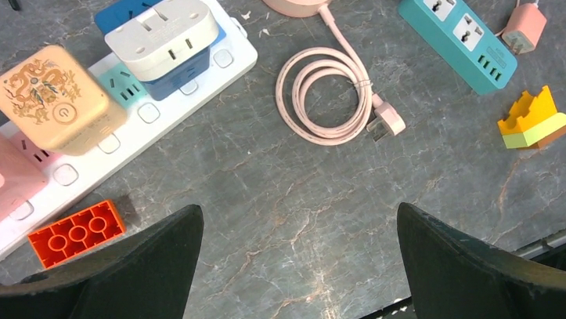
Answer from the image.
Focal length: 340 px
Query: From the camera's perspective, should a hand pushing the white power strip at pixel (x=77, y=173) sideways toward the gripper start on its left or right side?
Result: left
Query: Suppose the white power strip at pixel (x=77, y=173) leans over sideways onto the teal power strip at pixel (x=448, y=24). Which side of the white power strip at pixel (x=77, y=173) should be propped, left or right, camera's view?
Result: right
